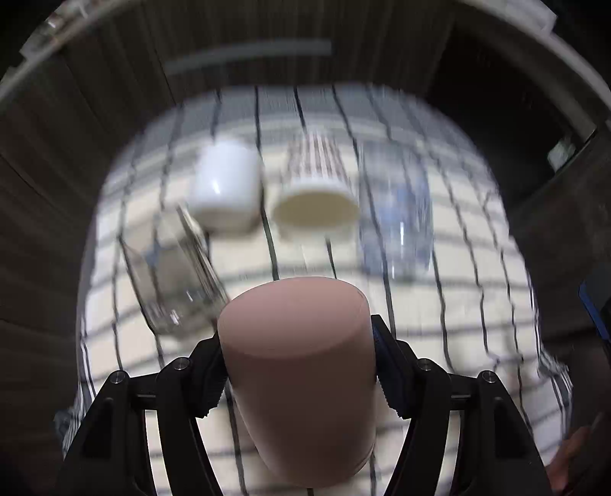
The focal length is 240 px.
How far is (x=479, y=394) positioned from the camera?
0.054 m

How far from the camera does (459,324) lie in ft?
0.665

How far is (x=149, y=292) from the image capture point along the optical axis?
0.155 metres

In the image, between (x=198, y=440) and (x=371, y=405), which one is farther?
(x=371, y=405)

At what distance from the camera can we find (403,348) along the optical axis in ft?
0.277

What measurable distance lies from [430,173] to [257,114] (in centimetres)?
26.4

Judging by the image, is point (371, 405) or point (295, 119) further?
point (295, 119)

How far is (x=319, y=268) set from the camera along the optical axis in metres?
0.221

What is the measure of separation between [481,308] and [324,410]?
24.3cm

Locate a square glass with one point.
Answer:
(172, 275)

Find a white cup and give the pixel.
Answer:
[227,183]

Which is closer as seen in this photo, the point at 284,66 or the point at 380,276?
the point at 380,276

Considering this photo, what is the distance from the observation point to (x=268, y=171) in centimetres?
25.9

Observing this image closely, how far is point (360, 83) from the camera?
699 mm

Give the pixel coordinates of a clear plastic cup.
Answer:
(395, 214)

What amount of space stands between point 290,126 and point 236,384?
1.032 feet

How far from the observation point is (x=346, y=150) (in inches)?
10.83

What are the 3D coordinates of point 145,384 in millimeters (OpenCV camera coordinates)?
(-59, 47, 64)

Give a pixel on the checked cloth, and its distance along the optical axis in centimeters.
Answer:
(451,305), 21.0 centimeters

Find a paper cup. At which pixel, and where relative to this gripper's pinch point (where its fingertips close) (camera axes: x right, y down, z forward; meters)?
[315, 195], offset (0.010, -0.084, 0.044)

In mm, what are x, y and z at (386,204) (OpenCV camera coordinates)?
(69, -45, 181)

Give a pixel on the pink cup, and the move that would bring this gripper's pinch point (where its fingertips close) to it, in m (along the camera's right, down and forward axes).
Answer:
(302, 382), offset (0.000, 0.005, -0.062)
